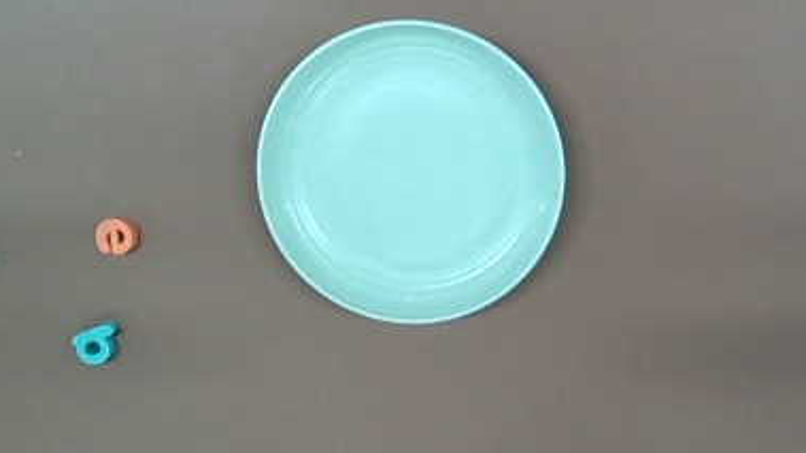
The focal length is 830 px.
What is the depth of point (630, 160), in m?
0.550
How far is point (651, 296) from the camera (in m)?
0.567
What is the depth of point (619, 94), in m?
0.543
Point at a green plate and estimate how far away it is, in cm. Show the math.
Pixel: (411, 171)
Edges: (256, 172), (566, 172)
Apparent size = 566 - 256 = 310 px
Physical size ≈ 20.0 cm
Depth = focal length · physical size / apparent size = 830 · 20.0 / 310 = 53.5 cm
